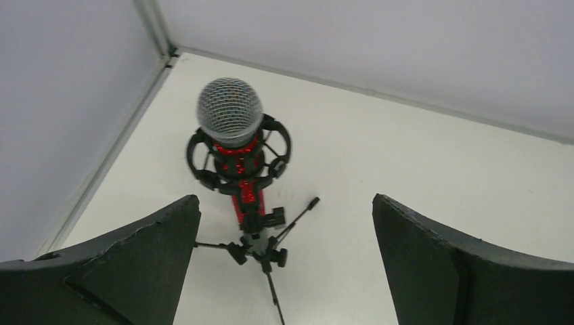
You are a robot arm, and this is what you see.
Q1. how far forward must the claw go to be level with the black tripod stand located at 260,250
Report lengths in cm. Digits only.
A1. 5.8

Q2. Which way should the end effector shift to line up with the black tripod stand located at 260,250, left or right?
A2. left

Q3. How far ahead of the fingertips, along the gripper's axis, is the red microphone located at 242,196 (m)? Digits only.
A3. 0.084

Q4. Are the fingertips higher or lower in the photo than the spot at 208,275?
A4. higher

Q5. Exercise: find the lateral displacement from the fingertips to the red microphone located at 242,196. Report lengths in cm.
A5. 4.7 to the left

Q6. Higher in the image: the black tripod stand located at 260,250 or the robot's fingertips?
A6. the robot's fingertips

